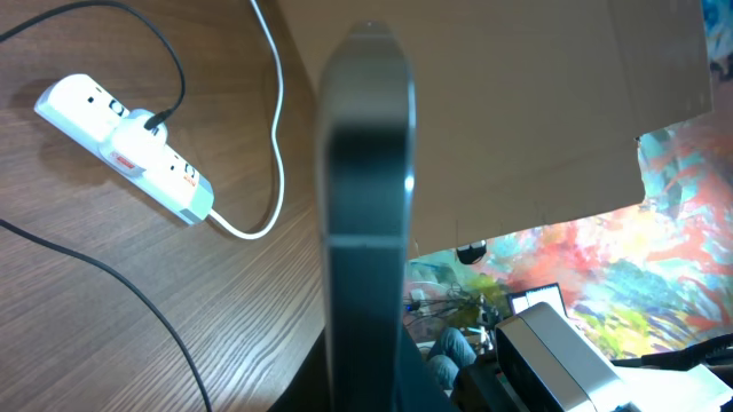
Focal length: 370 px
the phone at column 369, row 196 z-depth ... 4.8 centimetres
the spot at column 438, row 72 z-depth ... 84.3 centimetres
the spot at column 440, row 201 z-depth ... 94.0 centimetres
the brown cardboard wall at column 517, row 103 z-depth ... 82.5 centimetres
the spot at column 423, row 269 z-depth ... 255.0 centimetres
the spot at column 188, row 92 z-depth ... 54.7 centimetres
